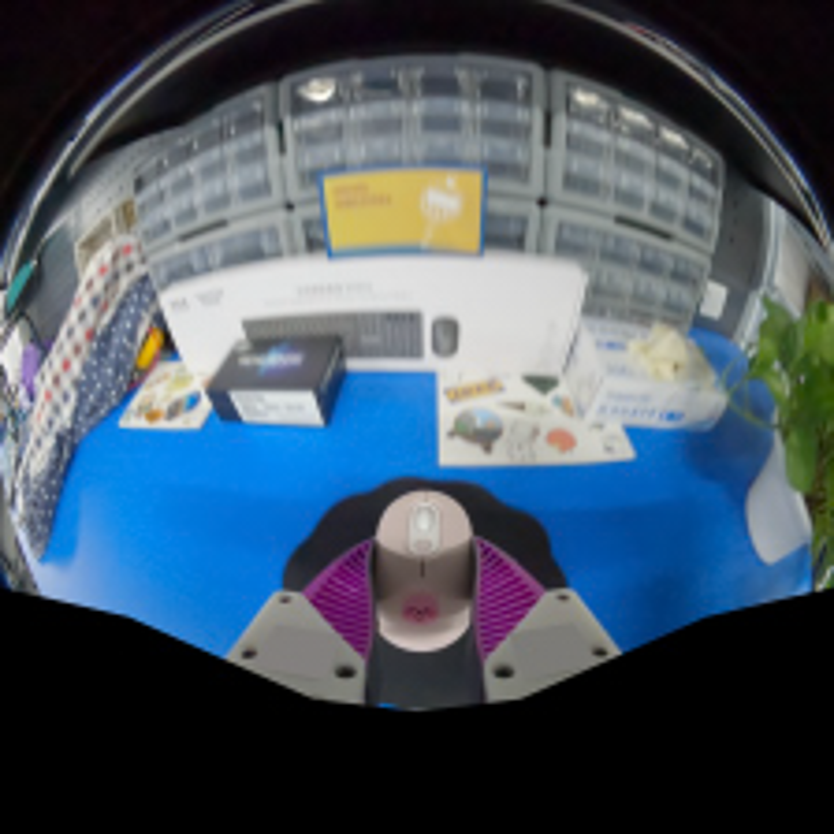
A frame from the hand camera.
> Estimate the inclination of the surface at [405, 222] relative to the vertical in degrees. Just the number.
0
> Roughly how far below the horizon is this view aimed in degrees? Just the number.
46
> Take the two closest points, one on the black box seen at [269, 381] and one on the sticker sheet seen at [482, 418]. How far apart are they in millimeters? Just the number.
105
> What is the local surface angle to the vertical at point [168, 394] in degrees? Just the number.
90
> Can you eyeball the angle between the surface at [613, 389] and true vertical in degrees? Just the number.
1
